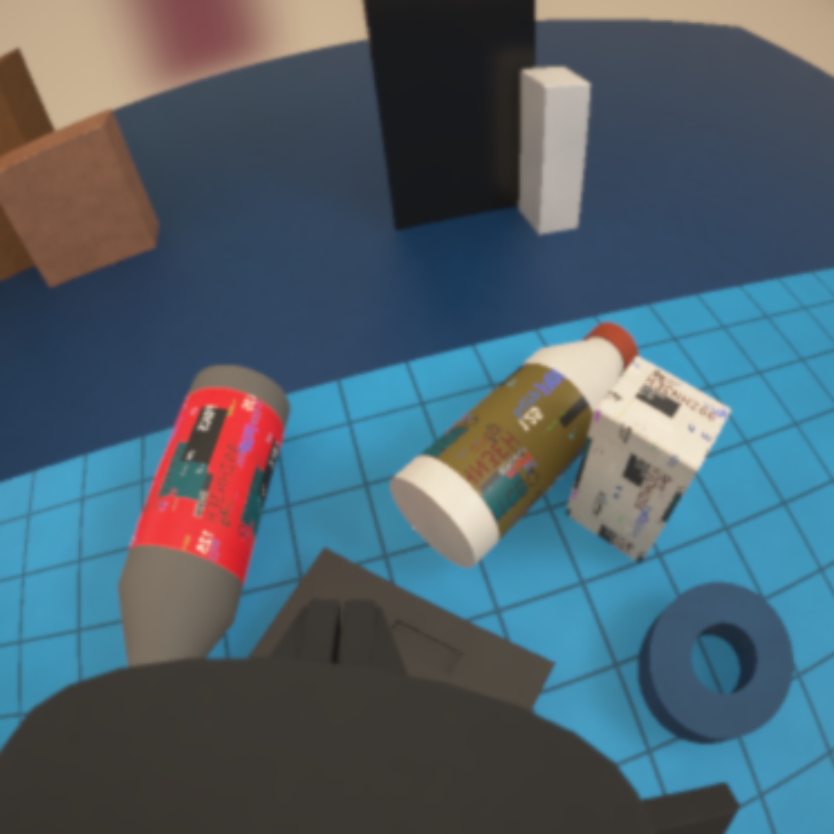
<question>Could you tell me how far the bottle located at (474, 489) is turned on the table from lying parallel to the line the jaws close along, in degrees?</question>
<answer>43</answer>
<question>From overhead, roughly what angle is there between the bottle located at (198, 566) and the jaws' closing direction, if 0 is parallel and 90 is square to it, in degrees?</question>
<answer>82</answer>
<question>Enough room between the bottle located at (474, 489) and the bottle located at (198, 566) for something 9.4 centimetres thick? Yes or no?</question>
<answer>no</answer>
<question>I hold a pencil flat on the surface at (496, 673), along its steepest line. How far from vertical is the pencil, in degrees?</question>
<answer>90</answer>
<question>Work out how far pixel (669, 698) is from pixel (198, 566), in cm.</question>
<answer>20.0</answer>
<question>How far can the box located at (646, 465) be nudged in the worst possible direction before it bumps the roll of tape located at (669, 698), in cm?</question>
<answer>2.5</answer>
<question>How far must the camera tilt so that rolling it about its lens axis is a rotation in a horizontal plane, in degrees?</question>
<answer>38</answer>
